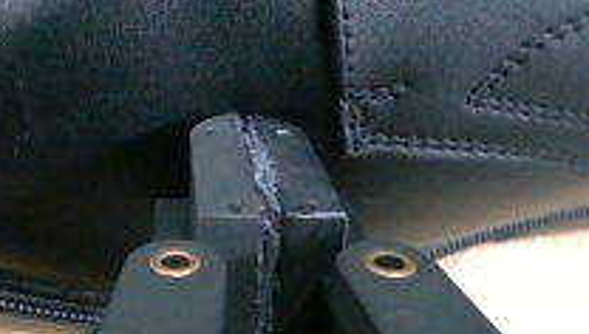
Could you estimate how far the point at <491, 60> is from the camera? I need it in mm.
About 127 mm

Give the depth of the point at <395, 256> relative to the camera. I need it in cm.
About 8.0 cm

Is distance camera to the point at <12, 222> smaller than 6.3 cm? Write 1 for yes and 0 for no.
0

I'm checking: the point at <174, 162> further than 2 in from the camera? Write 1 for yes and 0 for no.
1

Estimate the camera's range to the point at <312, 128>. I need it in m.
About 0.126 m

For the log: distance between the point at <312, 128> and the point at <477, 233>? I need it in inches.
About 2.7 in

